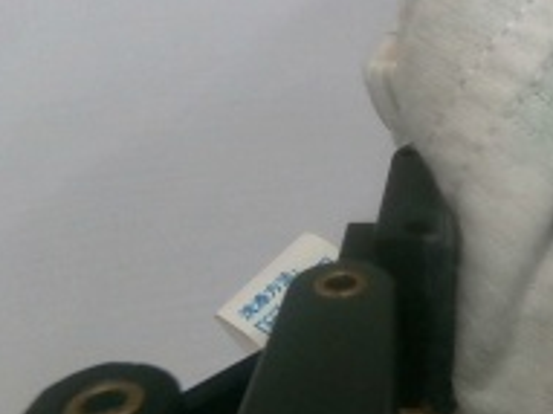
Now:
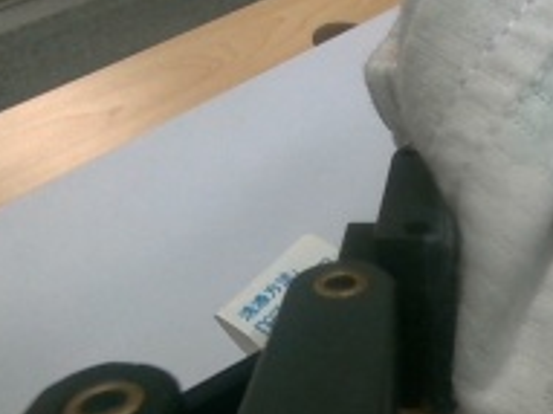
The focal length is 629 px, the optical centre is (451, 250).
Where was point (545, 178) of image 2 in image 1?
moved
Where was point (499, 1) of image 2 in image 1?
moved
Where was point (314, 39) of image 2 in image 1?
out of view
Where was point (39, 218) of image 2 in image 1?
out of view
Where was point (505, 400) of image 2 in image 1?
moved
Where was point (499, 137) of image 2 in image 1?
moved
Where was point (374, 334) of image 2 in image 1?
on the gripper
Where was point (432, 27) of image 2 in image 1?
moved
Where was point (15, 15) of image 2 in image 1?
out of view
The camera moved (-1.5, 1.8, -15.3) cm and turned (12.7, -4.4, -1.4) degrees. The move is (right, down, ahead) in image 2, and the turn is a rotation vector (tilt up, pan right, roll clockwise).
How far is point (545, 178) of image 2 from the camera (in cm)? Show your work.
Match in image 1: it moved, so can't triangulate
Depth: about 9.0 cm
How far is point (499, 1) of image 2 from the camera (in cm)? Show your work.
Match in image 1: it moved, so can't triangulate
Depth: about 9.0 cm
